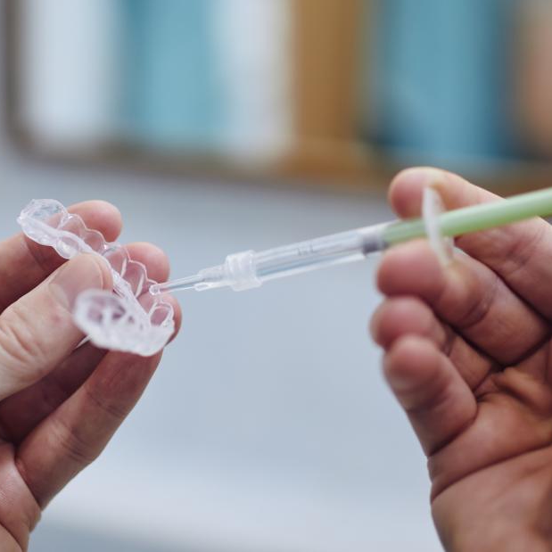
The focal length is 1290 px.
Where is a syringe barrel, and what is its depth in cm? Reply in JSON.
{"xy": [318, 252], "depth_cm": 37.5}
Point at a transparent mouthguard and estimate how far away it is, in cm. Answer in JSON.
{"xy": [104, 308], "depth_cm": 35.9}
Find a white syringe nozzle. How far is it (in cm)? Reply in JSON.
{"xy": [220, 276], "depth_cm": 38.1}
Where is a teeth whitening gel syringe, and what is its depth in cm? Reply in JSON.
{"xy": [379, 238], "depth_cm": 37.0}
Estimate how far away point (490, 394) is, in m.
0.398
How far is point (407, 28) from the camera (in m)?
0.560
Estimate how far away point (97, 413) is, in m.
0.409
